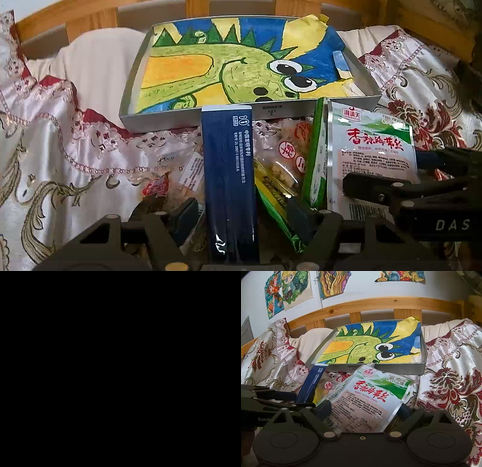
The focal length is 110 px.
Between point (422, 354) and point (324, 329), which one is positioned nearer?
point (422, 354)

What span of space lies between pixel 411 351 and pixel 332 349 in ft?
0.947

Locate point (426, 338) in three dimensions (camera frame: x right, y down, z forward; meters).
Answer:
(0.193, -0.110, 0.289)

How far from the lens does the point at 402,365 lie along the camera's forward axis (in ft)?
0.718

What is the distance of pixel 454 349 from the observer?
0.211 metres

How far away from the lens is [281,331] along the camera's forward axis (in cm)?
44.1

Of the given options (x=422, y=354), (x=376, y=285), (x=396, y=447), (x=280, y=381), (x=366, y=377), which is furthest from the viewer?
(x=376, y=285)

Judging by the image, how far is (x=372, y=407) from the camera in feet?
0.452

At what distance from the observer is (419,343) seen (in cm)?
27.6

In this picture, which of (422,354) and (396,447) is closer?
(396,447)

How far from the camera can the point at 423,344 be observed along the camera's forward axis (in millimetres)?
254

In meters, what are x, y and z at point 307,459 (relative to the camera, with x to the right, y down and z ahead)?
(-0.024, 0.037, 0.034)

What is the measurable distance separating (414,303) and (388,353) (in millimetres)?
266

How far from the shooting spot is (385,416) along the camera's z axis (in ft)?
0.402

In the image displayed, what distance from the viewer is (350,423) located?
0.123 meters

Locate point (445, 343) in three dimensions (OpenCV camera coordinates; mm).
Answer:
(229, -86, 240)

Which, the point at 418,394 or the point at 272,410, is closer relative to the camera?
the point at 272,410

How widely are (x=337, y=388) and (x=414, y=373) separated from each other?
0.159 meters

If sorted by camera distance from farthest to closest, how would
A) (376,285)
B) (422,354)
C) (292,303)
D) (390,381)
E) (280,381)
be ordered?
1. (292,303)
2. (376,285)
3. (280,381)
4. (422,354)
5. (390,381)

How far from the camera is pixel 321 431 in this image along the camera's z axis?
0.057m

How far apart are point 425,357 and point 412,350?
7.1 cm

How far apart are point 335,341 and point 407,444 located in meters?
0.464

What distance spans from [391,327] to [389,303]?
0.103m
